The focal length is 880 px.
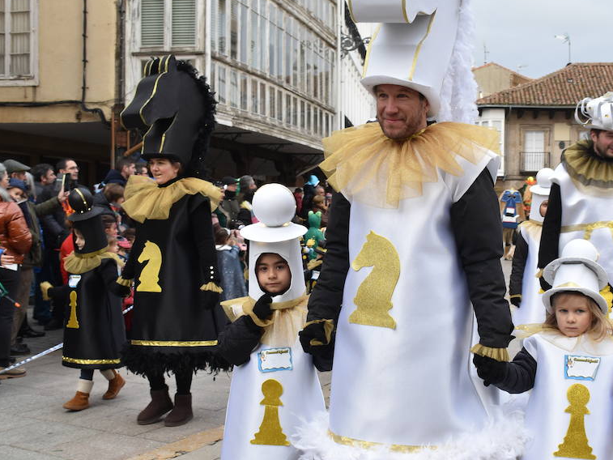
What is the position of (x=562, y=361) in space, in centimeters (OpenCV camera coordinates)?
(105, 54, 350)

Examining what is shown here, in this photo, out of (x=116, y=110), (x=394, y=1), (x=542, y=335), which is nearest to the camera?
(x=394, y=1)

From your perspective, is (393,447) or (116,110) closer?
(393,447)

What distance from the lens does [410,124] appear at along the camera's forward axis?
336 centimetres

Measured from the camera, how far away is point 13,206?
8905 millimetres

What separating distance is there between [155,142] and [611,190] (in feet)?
10.2

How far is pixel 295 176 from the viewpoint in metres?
29.6

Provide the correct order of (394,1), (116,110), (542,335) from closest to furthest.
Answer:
(394,1) → (542,335) → (116,110)

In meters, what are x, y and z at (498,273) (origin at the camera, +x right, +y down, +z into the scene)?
(0.73, 0.16, 3.29)

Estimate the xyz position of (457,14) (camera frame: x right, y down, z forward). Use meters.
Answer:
(0.60, -0.85, 3.49)

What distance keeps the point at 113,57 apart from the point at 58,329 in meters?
9.69

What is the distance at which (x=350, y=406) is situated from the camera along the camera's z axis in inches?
130

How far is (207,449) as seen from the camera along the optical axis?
5.67 meters

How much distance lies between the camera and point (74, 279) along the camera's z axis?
23.6 ft

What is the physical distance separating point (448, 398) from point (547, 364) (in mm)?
564

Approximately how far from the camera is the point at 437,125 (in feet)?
11.1

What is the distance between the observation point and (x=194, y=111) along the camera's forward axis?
6257 mm

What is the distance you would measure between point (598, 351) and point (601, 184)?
2611 mm

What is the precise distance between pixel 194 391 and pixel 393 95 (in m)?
4.92

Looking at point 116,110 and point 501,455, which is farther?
point 116,110

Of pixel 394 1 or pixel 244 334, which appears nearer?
pixel 394 1

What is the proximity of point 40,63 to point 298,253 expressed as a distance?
56.8 feet

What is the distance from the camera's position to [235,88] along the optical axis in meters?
20.4
